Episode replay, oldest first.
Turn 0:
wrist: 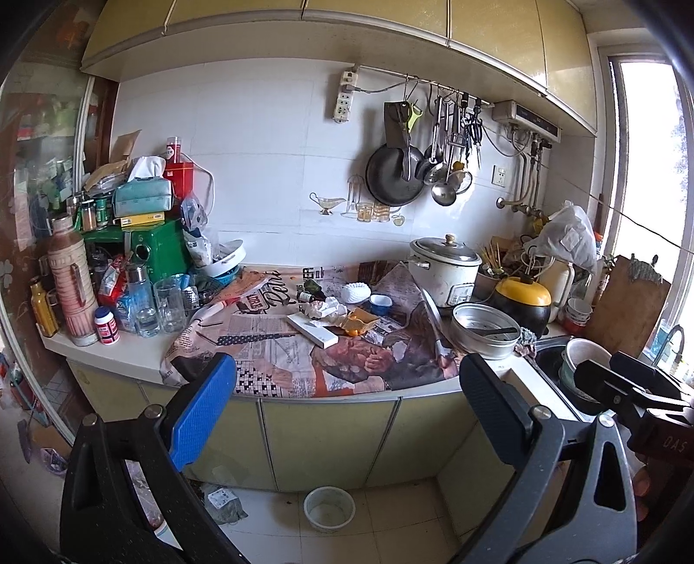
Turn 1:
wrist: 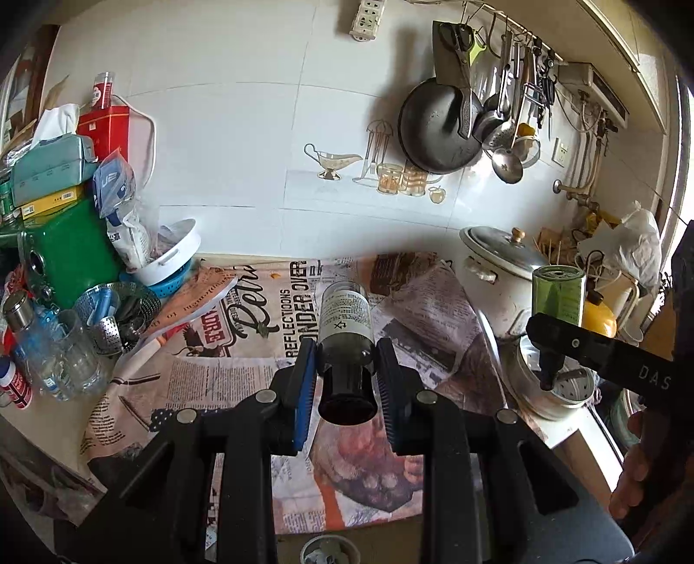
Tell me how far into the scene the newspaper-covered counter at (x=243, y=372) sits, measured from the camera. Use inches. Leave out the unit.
15.1
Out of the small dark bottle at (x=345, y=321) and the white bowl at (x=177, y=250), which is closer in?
small dark bottle
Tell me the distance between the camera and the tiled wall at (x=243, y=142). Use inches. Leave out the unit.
19.0
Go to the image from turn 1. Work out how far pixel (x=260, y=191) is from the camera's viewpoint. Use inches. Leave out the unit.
21.6
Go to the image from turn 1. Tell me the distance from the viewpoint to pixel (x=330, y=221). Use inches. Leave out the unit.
24.3
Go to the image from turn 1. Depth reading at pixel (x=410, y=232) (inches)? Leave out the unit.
26.3
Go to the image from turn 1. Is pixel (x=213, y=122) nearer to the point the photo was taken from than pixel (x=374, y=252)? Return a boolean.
true
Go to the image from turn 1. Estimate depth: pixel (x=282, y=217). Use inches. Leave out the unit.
23.2
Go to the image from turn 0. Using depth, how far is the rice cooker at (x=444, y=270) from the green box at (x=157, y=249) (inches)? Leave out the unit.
32.7
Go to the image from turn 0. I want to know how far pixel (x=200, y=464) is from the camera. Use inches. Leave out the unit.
25.6
